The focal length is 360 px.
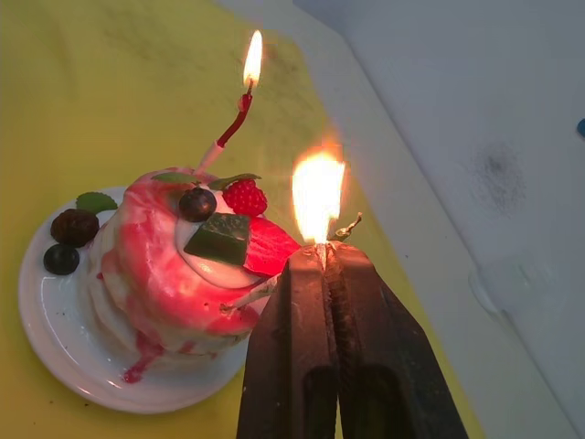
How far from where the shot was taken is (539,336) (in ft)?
1.70

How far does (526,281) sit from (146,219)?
549mm

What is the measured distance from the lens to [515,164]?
0.56 metres

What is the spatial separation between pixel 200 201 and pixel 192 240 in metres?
0.02

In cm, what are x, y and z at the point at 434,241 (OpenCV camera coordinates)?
(20.9, 3.6, 51.9)

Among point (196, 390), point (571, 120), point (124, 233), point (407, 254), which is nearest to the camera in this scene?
point (124, 233)

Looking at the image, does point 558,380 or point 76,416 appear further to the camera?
point 558,380

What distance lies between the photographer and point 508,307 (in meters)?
0.51

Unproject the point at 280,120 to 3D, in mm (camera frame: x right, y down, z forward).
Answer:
(-13, -107, 391)

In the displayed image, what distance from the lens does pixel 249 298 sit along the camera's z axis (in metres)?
0.14

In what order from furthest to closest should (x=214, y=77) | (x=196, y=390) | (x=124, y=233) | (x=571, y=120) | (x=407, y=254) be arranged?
(x=571, y=120), (x=407, y=254), (x=214, y=77), (x=196, y=390), (x=124, y=233)

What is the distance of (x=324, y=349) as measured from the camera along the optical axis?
0.06 meters

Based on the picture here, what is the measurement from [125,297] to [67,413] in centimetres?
5.8

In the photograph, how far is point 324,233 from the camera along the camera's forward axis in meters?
0.11

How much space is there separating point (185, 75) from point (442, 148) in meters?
0.49

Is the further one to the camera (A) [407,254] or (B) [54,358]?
(A) [407,254]

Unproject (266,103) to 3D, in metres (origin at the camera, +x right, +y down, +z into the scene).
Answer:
(-0.028, -0.125, 0.392)

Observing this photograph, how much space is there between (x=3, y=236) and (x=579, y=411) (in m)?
0.67

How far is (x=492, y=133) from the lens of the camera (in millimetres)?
591

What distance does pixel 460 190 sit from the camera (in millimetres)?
619

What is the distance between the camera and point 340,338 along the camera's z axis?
0.07 m

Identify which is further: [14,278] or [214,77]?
[214,77]

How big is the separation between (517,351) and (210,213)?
1.780ft
